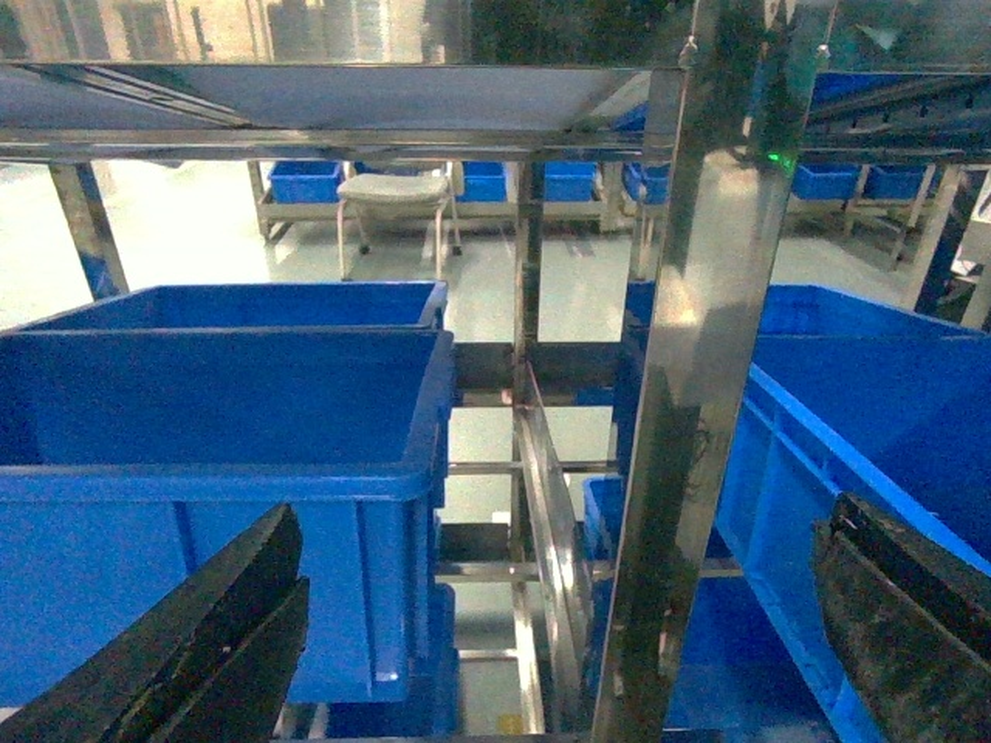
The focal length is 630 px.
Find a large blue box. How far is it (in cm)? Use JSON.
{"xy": [373, 302], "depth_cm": 98.9}
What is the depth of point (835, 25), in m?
0.167
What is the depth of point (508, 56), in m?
0.168
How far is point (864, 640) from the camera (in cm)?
9.2
